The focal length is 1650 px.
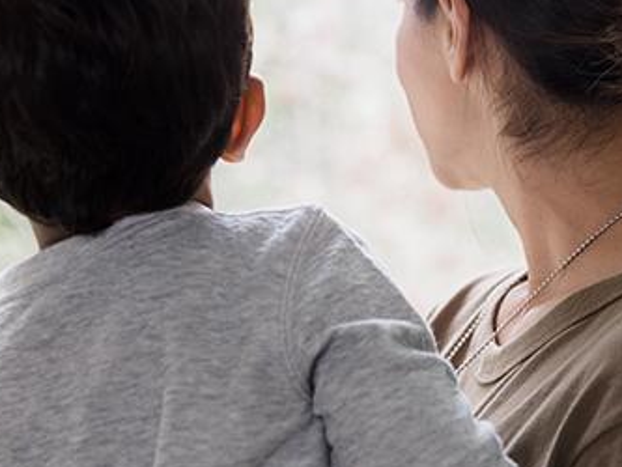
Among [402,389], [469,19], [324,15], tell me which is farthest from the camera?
[324,15]

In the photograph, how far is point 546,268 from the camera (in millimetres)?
1384

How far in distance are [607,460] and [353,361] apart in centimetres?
20

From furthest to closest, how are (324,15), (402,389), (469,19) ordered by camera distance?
(324,15)
(469,19)
(402,389)

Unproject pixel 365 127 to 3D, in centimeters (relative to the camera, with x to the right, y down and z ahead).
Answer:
(5, -10, 161)

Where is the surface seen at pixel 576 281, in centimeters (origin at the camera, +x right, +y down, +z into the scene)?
(22, 4, 133)

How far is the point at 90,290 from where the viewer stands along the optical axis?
112 centimetres

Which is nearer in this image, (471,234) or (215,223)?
(215,223)

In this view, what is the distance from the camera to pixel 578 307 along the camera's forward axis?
126 centimetres

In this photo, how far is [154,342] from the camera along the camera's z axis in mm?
1096

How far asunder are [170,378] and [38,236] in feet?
0.56

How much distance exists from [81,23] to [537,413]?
44 centimetres

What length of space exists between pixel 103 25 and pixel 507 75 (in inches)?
14.9

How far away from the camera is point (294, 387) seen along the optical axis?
1.10m

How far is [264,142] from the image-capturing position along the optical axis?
159 centimetres

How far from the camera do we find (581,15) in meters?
1.24

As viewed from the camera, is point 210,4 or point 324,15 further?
point 324,15

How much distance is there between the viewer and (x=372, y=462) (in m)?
1.07

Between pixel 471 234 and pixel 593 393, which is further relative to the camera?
pixel 471 234

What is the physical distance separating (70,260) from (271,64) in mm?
508

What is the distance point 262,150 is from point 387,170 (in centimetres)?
13

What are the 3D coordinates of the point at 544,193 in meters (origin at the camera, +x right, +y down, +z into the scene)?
(0.19, -0.03, 1.36)

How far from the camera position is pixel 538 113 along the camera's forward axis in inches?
51.5
